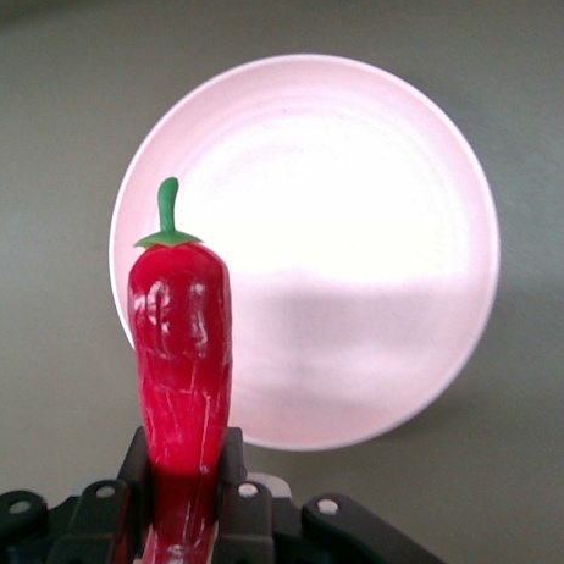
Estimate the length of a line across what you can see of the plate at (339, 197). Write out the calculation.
Real size ≈ 19.7 cm
Edges: (162, 118), (458, 373)
Size in pixels = √((458 − 162)² + (373 − 118)²) = 391 px
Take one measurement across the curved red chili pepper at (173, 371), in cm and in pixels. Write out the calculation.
Real size ≈ 2.5 cm
Edges: (138, 373), (231, 368)
Size in pixels = √((231 − 138)² + (373 − 368)²) = 93 px
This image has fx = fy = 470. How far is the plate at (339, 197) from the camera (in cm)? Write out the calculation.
Distance = focal length × real size / size in pixels = 470 × 19.7 / 391 = 23.7 cm
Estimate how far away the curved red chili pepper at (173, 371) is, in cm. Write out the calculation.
Distance = focal length × real size / size in pixels = 470 × 2.5 / 93 = 12.6 cm
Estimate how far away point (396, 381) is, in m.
0.229
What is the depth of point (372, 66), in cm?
22.0
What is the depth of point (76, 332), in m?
0.313
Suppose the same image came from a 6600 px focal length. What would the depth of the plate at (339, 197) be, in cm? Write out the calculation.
Distance = focal length × real size / size in pixels = 6600 × 19.7 / 391 = 332.5 cm
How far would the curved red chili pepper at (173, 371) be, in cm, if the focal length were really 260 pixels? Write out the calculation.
Distance = focal length × real size / size in pixels = 260 × 2.5 / 93 = 7.0 cm
